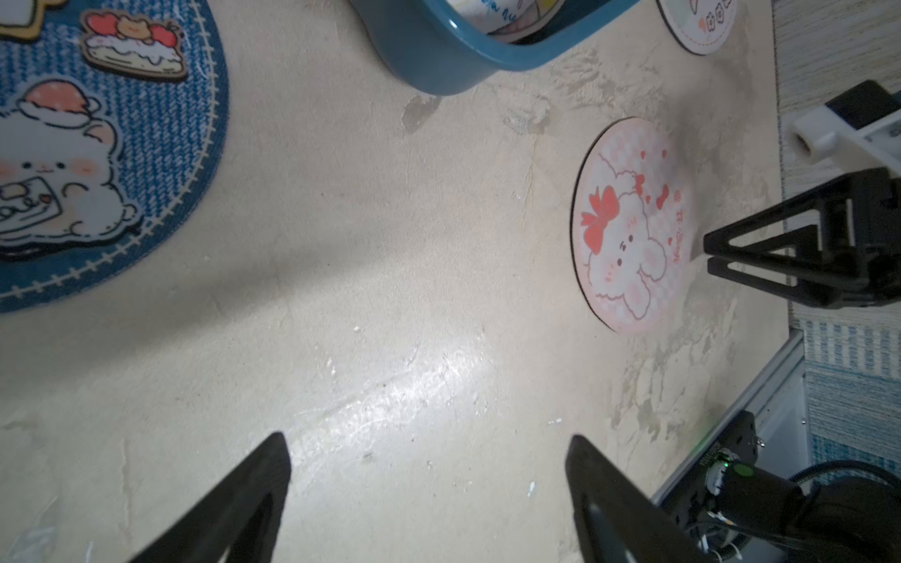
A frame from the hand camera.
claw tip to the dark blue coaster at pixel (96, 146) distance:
0.17 metres
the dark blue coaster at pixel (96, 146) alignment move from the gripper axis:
0.13 metres left and 0.07 metres up
